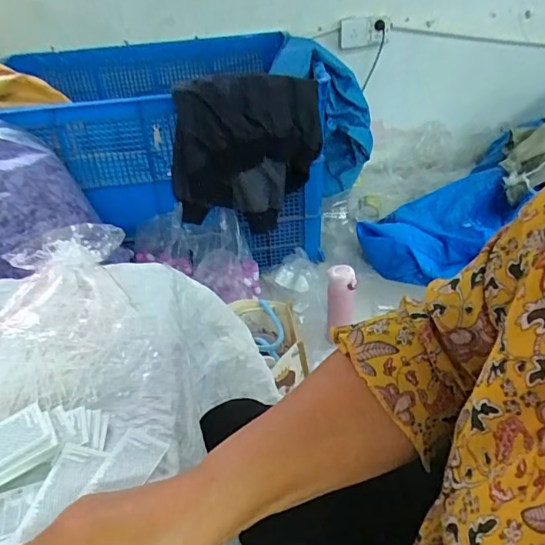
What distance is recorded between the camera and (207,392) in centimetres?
68.1

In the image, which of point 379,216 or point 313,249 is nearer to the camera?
point 313,249

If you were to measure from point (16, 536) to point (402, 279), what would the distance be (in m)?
1.181

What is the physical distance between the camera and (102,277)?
53.9 centimetres

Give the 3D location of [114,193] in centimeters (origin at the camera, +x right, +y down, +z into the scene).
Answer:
(-38.5, -19.2, 117.6)

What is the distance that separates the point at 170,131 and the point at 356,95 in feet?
1.905

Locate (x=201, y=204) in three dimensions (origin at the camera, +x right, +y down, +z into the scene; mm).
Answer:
(-175, -167, 1186)

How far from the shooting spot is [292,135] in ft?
3.746

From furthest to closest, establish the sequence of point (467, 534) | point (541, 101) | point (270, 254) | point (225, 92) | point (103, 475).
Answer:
point (541, 101) > point (270, 254) > point (225, 92) > point (103, 475) > point (467, 534)

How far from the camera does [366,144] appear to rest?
1528 mm

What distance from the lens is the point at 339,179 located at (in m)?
1.611

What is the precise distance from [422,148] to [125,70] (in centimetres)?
108.8

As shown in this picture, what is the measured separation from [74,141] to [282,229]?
0.564 m

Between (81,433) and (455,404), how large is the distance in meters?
0.294

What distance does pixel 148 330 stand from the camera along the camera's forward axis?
491mm

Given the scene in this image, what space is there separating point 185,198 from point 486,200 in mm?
926

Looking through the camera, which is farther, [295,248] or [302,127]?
[295,248]

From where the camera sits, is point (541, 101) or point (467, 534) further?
point (541, 101)

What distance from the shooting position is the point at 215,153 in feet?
3.571

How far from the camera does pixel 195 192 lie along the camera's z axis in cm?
116.2

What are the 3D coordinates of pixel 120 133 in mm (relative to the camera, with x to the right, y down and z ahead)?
(-350, -320, 1110)

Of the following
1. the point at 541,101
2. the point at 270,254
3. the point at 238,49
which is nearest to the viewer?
the point at 270,254

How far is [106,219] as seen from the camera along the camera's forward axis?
1170 millimetres
